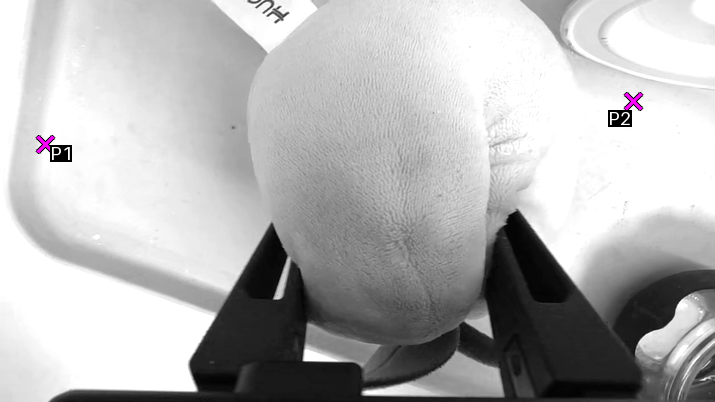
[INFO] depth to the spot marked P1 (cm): 17
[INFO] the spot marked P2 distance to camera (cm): 15
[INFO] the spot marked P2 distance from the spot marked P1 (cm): 27
